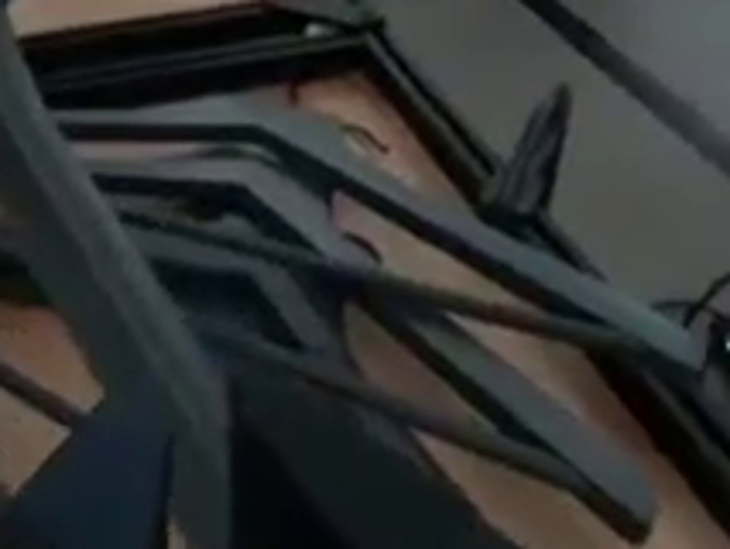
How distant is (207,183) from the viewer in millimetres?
565

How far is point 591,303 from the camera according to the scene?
18.60 inches

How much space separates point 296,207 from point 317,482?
467mm

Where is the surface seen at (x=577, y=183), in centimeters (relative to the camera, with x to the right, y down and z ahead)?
(33.4, -15.3, 198.5)

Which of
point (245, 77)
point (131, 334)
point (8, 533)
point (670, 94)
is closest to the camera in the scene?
point (8, 533)

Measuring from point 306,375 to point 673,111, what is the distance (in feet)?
6.094

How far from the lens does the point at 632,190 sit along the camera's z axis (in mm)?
1987

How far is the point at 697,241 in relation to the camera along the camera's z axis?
1.894 meters

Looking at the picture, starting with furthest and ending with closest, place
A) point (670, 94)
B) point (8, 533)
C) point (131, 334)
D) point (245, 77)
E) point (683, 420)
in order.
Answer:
point (670, 94) > point (245, 77) > point (683, 420) > point (131, 334) > point (8, 533)

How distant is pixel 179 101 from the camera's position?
0.665 m

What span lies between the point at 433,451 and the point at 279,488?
38.1 centimetres

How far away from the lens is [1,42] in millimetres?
216

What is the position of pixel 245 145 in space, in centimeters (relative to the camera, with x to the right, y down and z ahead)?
(-6.5, -6.9, 59.7)

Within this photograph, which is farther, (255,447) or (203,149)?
(203,149)

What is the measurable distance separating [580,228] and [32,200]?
5.682 ft

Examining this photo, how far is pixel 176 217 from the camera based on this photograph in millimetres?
551

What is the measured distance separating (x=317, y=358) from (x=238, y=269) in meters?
0.071

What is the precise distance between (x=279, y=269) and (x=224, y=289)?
2.7 cm

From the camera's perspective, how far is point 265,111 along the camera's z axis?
23.84 inches

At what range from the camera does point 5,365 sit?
1.482 ft

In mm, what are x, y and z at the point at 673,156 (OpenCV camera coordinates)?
(502, -204, 2069)

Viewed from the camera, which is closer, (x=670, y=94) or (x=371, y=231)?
(x=371, y=231)
